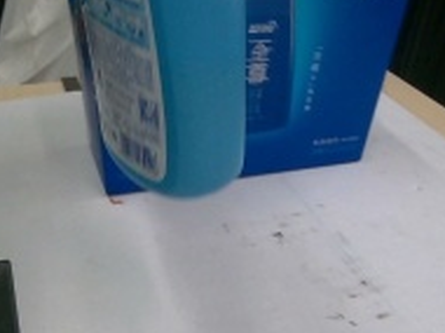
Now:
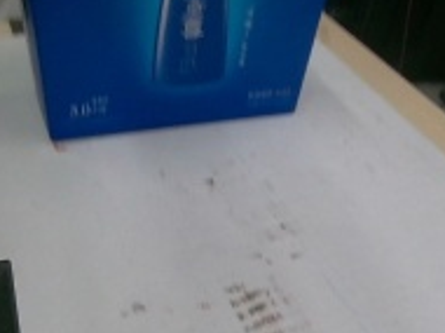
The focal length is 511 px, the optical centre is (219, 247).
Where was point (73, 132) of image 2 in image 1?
[130, 184]
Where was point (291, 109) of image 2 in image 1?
[358, 156]
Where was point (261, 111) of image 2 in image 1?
[325, 159]
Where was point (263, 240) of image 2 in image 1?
[343, 298]
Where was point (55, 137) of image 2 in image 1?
[110, 189]
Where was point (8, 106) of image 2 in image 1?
[61, 160]
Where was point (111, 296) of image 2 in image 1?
out of view
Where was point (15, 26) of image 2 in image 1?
[68, 84]
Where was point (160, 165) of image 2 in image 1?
[222, 217]
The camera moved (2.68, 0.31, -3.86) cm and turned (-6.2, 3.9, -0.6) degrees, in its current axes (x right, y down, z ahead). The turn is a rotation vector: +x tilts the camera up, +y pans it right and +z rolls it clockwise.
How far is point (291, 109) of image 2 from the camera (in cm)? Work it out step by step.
Match in image 1: (358, 156)
Lens distortion: small
Without the rotation = (358, 156) rotated by (6.2, -3.9, 0.6) degrees = (325, 101)
Shift in x = 325 − 291 = 34 px
Pixels from centre = 325 − 219 = 106 px
Depth = (focal length × move right − pixels from centre × move ahead) ÷ shift = (511 × 2.68 − 106 × (-3.86)) ÷ 34 = (1369.48 − (-409.16)) ÷ 34 = 1778.64 ÷ 34 = 52.3 cm
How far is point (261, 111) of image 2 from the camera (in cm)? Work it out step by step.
Match in image 1: (325, 159)
Lens distortion: small
Without the rotation = (325, 159) rotated by (6.2, -3.9, 0.6) degrees = (293, 103)
Shift in x = 293 − 261 = 32 px
Pixels from centre = 293 − 219 = 74 px
Depth = (focal length × move right − pixels from centre × move ahead) ÷ shift = (511 × 2.68 − 74 × (-3.86)) ÷ 32 = (1369.48 − (-285.64)) ÷ 32 = 1655.12 ÷ 32 = 51.7 cm
